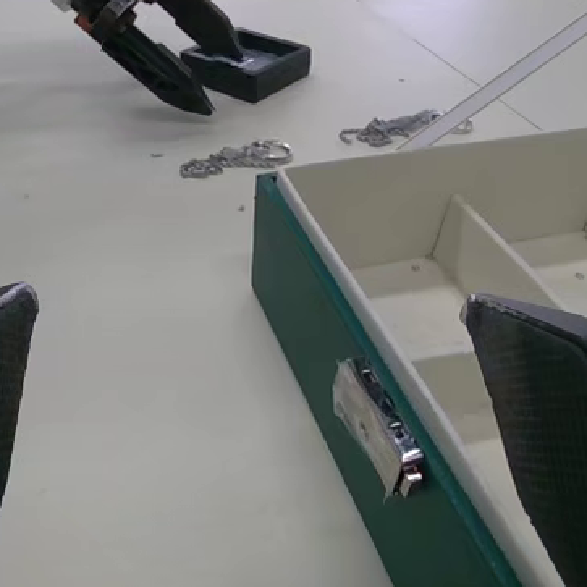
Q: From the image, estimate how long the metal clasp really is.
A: close to 3.7cm
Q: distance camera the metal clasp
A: Looks like 16.2cm.
